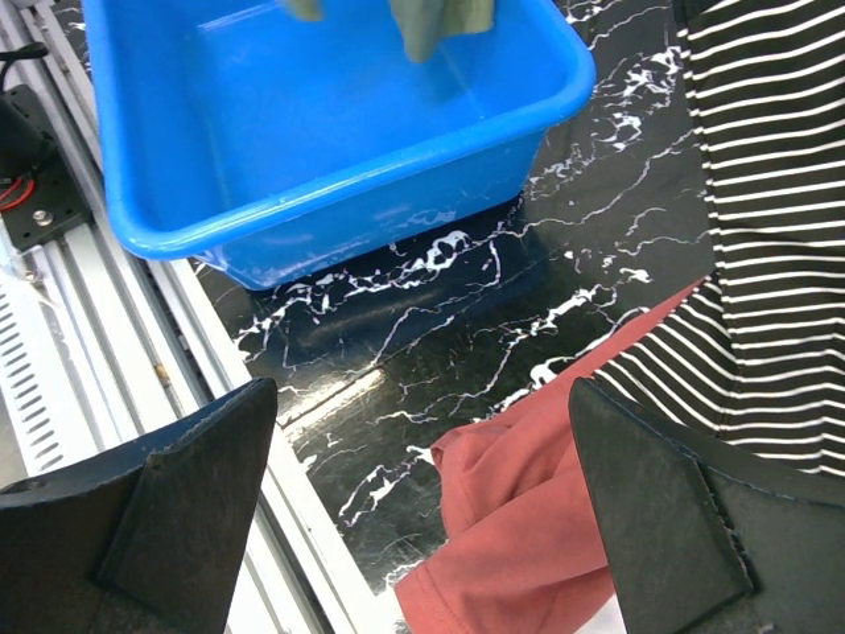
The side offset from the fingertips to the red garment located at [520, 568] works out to 5.1 cm to the right.
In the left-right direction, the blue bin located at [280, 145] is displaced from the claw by 13.2 cm to the left.
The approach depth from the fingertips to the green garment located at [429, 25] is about 33.7 cm.
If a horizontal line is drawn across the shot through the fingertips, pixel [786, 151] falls above it.
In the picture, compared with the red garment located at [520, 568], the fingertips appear higher.
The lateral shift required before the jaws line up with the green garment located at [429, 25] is 0.5 cm to the right.
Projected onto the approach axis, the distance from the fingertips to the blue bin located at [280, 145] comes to 34.7 cm.
